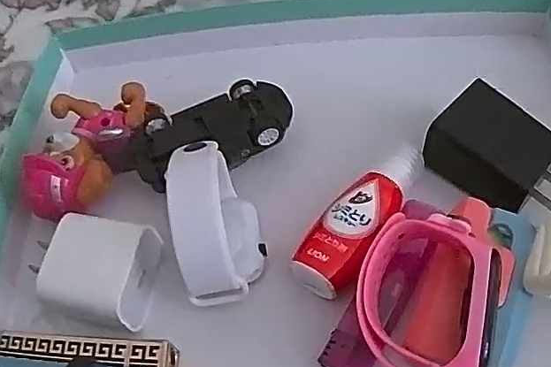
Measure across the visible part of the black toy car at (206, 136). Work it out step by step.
Physical size ≈ 7.5 cm
Opposite edges: (135, 167), (289, 101)
Size in the image = √((289 − 135)² + (167 − 101)²) = 168 px
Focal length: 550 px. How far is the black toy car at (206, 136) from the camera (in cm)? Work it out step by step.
Depth = focal length × physical size / size in the image = 550 × 7.5 / 168 = 24.6 cm
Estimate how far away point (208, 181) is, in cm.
19.3
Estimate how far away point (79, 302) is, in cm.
19.5
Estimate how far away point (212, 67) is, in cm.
29.2
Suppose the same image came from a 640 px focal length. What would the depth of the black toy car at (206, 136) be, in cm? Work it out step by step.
Depth = focal length × physical size / size in the image = 640 × 7.5 / 168 = 28.6 cm
